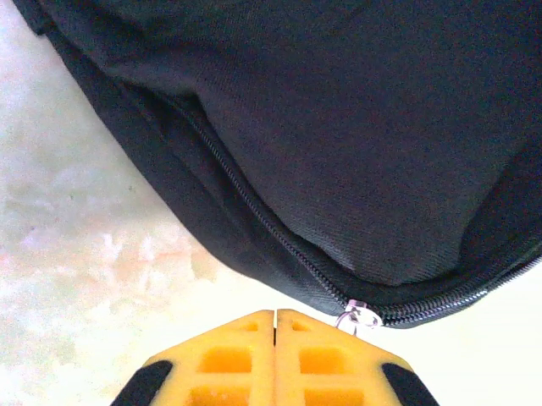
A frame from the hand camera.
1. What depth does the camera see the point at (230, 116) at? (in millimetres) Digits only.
156
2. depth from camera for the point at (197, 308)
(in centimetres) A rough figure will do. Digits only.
18
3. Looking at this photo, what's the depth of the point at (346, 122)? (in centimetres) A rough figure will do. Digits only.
18
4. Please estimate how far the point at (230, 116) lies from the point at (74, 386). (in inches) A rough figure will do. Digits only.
6
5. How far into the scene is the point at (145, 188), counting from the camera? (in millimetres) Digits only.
174
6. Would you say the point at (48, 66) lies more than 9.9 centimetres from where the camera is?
yes
